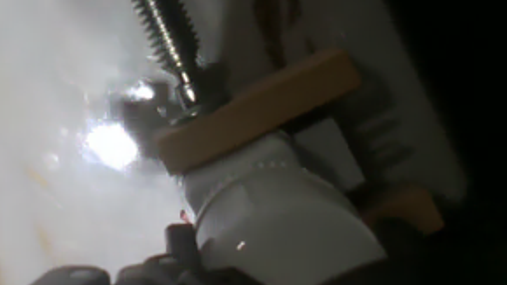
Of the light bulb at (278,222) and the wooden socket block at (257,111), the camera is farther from the wooden socket block.
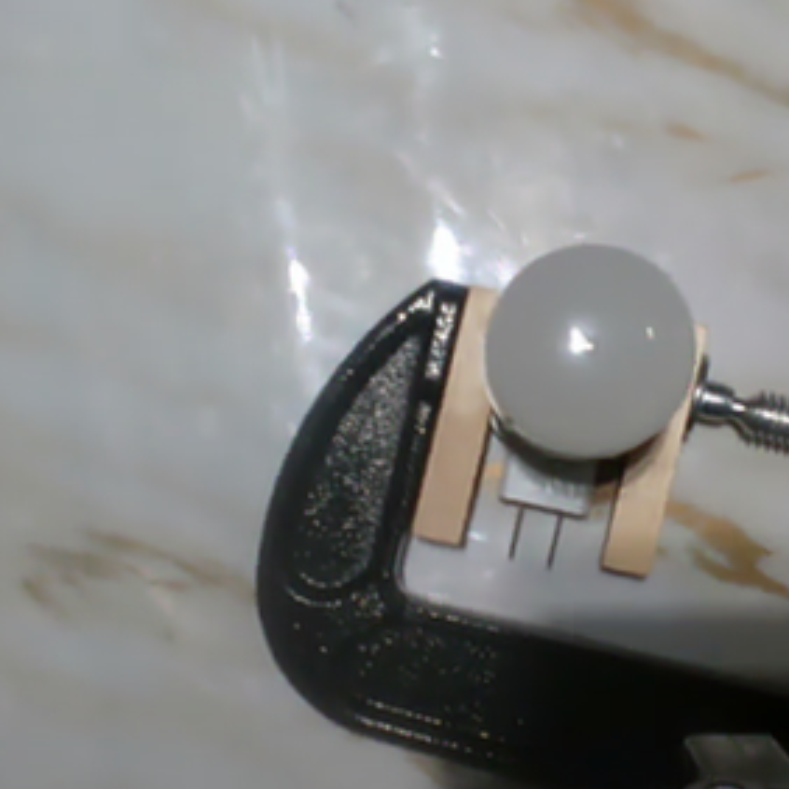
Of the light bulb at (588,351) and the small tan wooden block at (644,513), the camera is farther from the small tan wooden block.
